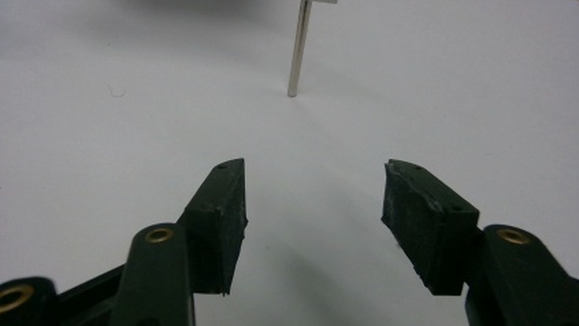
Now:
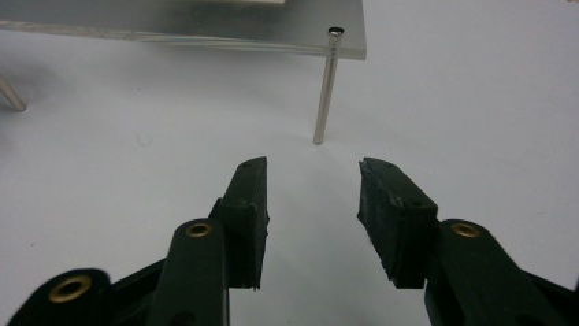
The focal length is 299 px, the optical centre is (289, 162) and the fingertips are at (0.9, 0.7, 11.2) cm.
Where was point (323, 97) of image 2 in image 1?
[296, 48]
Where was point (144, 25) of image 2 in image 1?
out of view
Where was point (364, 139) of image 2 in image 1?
[338, 94]
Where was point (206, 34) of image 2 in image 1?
out of view
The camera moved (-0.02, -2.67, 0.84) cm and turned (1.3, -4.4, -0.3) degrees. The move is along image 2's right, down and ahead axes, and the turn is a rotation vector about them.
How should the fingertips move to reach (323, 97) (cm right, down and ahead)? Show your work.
Match in image 1: (296, 48)
Lens distortion: small
Without the rotation = (296, 48) rotated by (-1.3, 4.4, 0.3) degrees = (319, 55)
Parallax in y = 55 − 97 = -42 px
Pixels from centre = 55 − 162 = -107 px
Depth = (focal length × move down − pixels from centre × move ahead) ÷ parallax = (299 × (-2.67) − (-107) × 0.84) ÷ (-42) = (-798.33 − (-89.88)) ÷ (-42) = -708.45 ÷ (-42) = 16.9 cm
Right of the camera = (x − centre x) × depth ÷ focal length = (323 − 289) × 16.9 ÷ 299 = 1.9 cm
Down from the camera = (y − centre y) × depth ÷ focal length = (97 − 162) × 16.9 ÷ 299 = -3.7 cm
Offset = (right, down, depth) − fingertips = (1.9, -3.7, 16.9) − (0.9, 0.7, 11.2) = (1.0, -4.4, 5.7) cm
Between the fingers? no
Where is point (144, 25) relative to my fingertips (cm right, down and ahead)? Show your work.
Match in image 1: out of view, so can't triangulate
Estimated depth ≈ 14.7 cm
Right of the camera = (x − centre x) × depth ÷ focal length = (144 − 289) × 14.7 ÷ 299 = -7.1 cm
Down from the camera = (y − centre y) × depth ÷ focal length = (25 − 162) × 14.7 ÷ 299 = -6.7 cm
Offset = (right, down, depth) − fingertips = (-7.1, -6.7, 14.7) − (0.9, 0.7, 11.2) = (-8.0, -7.4, 3.5) cm
Between the fingers? no
